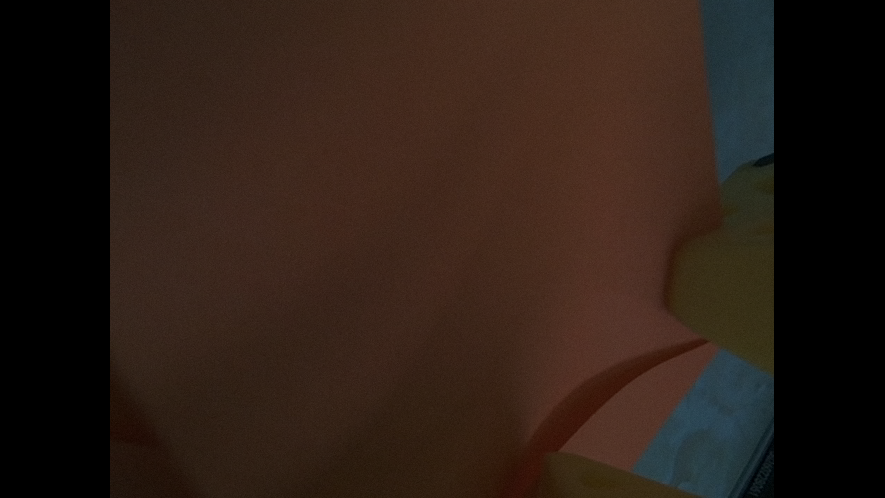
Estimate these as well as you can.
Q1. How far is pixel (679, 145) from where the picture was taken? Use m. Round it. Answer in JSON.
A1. {"answer_m": 0.08}

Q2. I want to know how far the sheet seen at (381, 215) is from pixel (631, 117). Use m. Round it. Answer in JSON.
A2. {"answer_m": 0.04}

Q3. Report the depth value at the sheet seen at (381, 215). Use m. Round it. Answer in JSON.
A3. {"answer_m": 0.06}

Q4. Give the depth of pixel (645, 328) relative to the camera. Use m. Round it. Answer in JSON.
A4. {"answer_m": 0.09}

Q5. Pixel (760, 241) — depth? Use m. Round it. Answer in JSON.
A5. {"answer_m": 0.07}

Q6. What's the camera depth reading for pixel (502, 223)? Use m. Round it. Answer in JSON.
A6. {"answer_m": 0.07}

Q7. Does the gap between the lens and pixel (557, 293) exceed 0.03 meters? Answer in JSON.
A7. {"answer": true}

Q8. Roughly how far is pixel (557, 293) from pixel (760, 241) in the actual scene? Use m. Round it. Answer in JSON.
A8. {"answer_m": 0.03}

